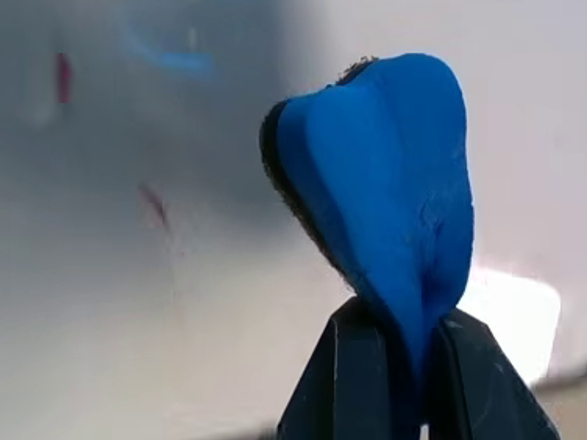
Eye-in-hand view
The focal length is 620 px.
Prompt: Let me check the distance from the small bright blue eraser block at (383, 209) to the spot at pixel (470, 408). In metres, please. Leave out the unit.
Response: 0.035

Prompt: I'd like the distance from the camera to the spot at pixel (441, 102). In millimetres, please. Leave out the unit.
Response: 103

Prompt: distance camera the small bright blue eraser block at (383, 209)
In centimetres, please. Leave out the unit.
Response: 10.2

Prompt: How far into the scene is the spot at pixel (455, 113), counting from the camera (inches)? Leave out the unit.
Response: 4.1

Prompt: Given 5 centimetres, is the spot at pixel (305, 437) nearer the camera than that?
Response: no

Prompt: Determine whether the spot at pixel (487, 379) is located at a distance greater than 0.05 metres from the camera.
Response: yes

